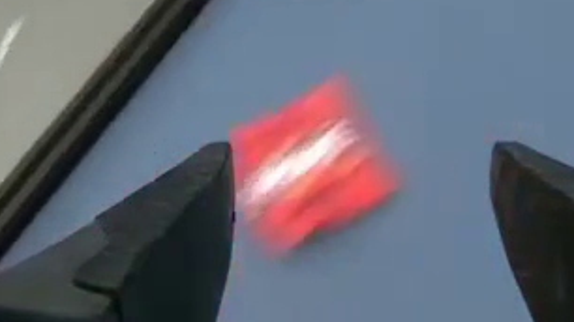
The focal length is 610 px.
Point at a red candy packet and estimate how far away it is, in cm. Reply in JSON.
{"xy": [314, 173], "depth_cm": 32.3}
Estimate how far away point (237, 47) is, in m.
0.379
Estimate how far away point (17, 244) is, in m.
0.339
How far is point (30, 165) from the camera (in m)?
0.341
